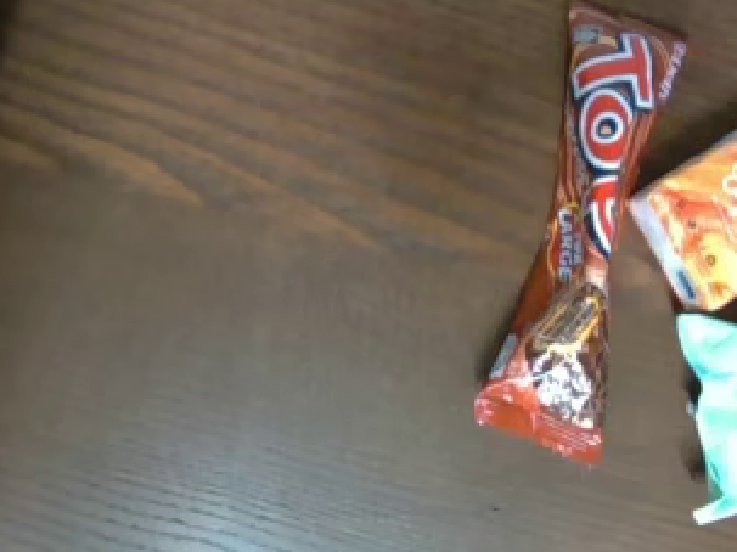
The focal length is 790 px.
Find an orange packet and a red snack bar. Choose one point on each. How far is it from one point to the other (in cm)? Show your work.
Orange packet: at (733, 215), depth: about 29.8 cm
Red snack bar: at (543, 395), depth: about 30.0 cm
Gap across the image: about 9.9 cm
Depth gap = 30.0 - 29.8 = 0.2 cm
Distance = sqrt(gap across the image^2 + depth gap^2) = sqrt(9.9^2 + 0.2^2) = 9.9 cm
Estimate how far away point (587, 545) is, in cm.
32.7
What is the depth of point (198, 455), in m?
0.32
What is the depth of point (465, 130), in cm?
32.2
